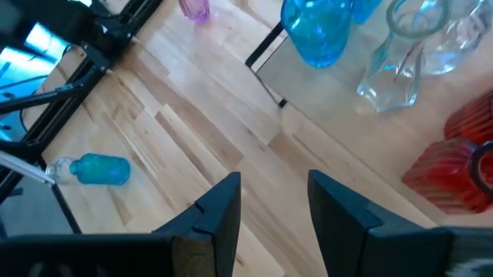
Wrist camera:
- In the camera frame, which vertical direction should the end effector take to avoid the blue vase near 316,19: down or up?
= down
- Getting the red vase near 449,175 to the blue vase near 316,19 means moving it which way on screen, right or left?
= left
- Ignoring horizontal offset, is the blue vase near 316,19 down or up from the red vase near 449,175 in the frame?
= up
